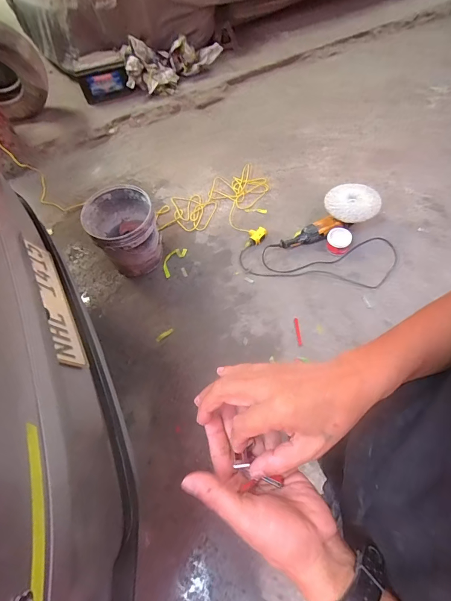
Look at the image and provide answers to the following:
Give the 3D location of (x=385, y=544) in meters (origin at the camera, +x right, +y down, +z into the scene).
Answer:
(0.139, 0.212, 0.294)

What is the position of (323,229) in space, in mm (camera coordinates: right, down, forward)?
(466, -340, 1607)

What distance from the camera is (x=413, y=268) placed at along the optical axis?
1551 mm

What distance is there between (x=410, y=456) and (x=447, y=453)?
0.034 m

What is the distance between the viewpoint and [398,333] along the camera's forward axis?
1.134 feet

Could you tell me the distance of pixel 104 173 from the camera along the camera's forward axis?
1982 millimetres

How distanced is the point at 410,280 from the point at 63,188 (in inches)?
72.30

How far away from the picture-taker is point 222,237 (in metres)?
1.698

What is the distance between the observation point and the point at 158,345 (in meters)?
1.459

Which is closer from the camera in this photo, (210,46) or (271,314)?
(271,314)

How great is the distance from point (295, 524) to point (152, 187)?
6.037ft

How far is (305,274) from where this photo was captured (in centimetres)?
156.9

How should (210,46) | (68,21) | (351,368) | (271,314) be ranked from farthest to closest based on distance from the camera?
1. (210,46)
2. (68,21)
3. (271,314)
4. (351,368)

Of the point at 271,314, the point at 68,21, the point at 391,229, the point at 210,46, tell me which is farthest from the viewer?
the point at 210,46

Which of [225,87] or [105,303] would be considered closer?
[105,303]

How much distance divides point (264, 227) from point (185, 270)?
1.494 ft

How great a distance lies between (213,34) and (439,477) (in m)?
2.750

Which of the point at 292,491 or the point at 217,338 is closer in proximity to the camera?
the point at 292,491

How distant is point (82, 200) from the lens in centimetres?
187.9

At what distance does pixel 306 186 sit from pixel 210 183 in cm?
52.7

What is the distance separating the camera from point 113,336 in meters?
1.509

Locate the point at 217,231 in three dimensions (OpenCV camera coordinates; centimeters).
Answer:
(-4.2, -35.2, 172.5)

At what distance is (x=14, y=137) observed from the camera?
1773 mm
